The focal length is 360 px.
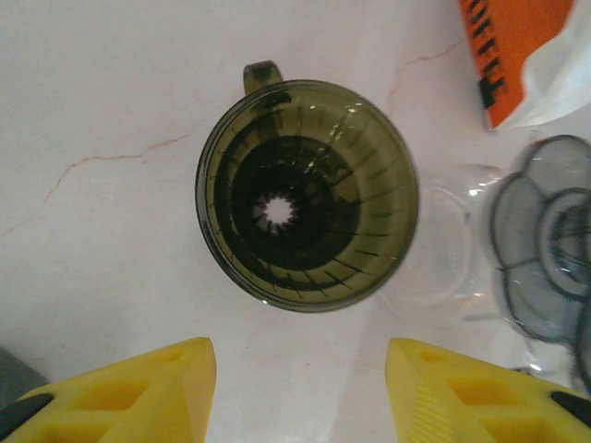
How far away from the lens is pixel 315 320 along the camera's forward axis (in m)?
0.24

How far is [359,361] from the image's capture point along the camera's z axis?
0.25 metres

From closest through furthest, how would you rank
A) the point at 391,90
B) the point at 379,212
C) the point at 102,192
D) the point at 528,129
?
the point at 379,212
the point at 102,192
the point at 391,90
the point at 528,129

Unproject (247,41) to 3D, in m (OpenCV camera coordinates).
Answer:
(-0.033, -0.122, 0.245)

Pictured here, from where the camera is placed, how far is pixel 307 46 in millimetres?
256

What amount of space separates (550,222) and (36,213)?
10.30 inches

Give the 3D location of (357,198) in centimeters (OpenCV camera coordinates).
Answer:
(3.5, -1.3, 20.5)

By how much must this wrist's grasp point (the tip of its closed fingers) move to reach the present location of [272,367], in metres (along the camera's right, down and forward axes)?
(-0.016, 0.060, 0.141)

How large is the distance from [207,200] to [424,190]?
0.591ft

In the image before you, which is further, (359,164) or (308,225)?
(308,225)

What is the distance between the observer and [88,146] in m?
0.21

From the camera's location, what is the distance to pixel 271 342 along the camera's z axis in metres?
0.23

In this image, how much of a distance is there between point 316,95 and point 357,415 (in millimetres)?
210

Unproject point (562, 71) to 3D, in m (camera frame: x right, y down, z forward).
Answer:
(0.174, -0.097, 0.234)

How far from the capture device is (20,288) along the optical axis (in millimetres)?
202

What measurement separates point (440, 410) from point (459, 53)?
11.88 inches

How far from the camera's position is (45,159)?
209mm

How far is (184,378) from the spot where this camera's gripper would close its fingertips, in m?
0.03

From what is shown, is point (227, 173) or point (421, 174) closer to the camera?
point (227, 173)

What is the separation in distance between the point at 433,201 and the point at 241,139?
0.17 metres

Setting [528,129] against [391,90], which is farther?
[528,129]

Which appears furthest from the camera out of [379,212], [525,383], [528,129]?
[528,129]

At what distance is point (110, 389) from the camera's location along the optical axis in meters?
0.07

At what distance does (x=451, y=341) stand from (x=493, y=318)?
4.2 centimetres

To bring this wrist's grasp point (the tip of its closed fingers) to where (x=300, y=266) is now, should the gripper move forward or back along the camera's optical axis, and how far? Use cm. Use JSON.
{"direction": "forward", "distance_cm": 9.6}

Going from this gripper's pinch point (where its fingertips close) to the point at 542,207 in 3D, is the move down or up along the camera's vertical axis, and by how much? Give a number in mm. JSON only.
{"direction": "up", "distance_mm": 41}

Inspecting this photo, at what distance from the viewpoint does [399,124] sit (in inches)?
10.64
